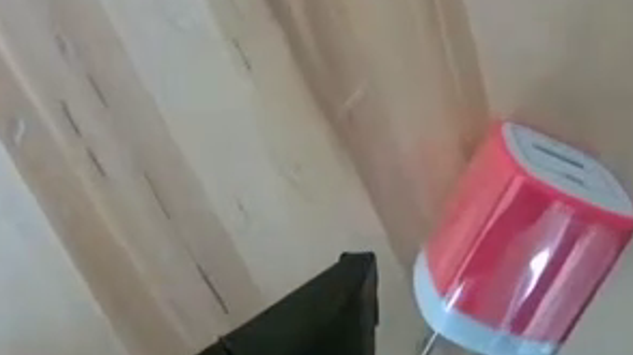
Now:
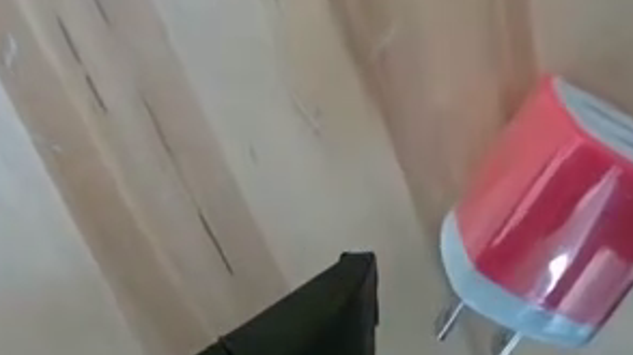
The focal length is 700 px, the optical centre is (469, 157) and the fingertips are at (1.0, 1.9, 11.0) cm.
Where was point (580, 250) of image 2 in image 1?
[536, 279]
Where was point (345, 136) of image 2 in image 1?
[323, 188]
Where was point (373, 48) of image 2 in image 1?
[340, 109]
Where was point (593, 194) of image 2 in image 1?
[540, 228]
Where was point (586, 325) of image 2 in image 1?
[548, 346]
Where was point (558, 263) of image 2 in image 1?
[517, 291]
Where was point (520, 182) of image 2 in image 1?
[476, 221]
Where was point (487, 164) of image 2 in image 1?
[450, 205]
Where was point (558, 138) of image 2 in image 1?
[506, 179]
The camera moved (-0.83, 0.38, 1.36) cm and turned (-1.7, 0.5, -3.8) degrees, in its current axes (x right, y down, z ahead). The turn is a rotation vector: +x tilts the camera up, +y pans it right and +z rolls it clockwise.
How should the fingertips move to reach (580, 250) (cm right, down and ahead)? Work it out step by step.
Same point in image 1: (536, 279)
Lens distortion: small
Corrected for the turn = (536, 279) rotated by (1.7, -0.5, 3.8) degrees = (522, 262)
Shift in x = 522 − 580 = -58 px
Pixels from centre = 522 − 469 = 53 px
Depth = (focal length × move right − pixels from centre × move ahead) / shift = (700 × (-0.83) − 53 × 1.36) / (-58) = (-581 − 72.08) / (-58) = -653.08 / (-58) = 11.3 cm
Right of the camera = (x − centre x) × depth / focal length = (580 − 469) × 11.3 / 700 = 1.8 cm
Down from the camera = (y − centre y) × depth / focal length = (250 − 157) × 11.3 / 700 = 1.5 cm
From the fingertips = (right, down, depth) − fingertips = (1.8, 1.5, 11.3) − (1.0, 1.9, 11.0) = (0.8, -0.4, 0.3) cm
Between the fingers? yes
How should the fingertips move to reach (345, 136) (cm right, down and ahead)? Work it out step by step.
Same point in image 1: (323, 188)
Lens distortion: small
Corrected for the turn = (323, 188) rotated by (1.7, -0.5, 3.8) degrees = (316, 157)
Shift in x = 316 − 345 = -29 px
Pixels from centre = 316 − 469 = -153 px
Depth = (focal length × move right − pixels from centre × move ahead) / shift = (700 × (-0.83) − (-153) × 1.36) / (-29) = (-581 − (-208.08)) / (-29) = -372.92 / (-29) = 12.9 cm
Right of the camera = (x − centre x) × depth / focal length = (345 − 469) × 12.9 / 700 = -2.3 cm
Down from the camera = (y − centre y) × depth / focal length = (136 − 157) × 12.9 / 700 = -0.4 cm
From the fingertips = (right, down, depth) − fingertips = (-2.3, -0.4, 12.9) − (1.0, 1.9, 11.0) = (-3.3, -2.3, 1.9) cm
Between the fingers? no
